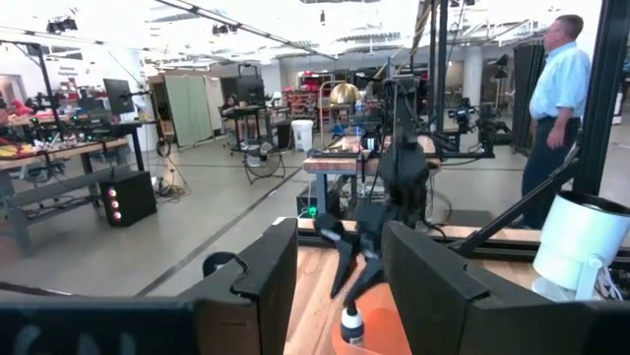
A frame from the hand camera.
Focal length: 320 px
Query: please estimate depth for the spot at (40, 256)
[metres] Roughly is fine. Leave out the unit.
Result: 2.7
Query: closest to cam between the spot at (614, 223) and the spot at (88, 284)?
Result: spot at (614, 223)
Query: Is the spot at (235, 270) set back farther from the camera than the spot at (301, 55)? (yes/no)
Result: no
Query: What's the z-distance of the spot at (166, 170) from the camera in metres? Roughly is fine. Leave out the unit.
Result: 4.8
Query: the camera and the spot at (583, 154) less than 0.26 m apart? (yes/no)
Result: no
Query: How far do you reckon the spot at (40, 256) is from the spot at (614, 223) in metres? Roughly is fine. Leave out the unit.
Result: 3.6
